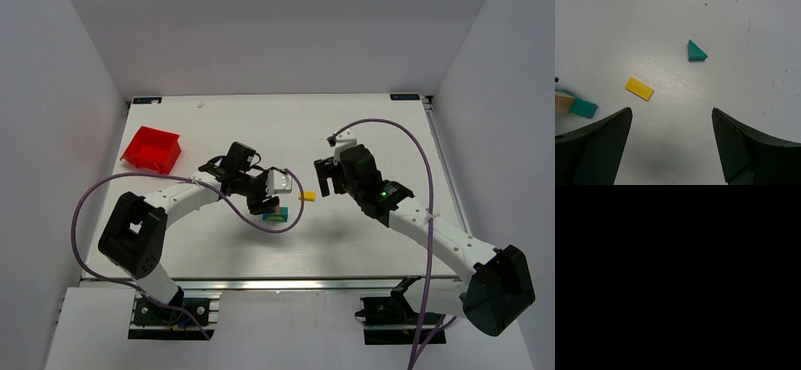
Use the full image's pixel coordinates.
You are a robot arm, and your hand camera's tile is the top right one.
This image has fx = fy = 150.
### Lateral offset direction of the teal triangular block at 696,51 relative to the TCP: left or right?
right

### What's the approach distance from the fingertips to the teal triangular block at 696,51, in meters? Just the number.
0.169

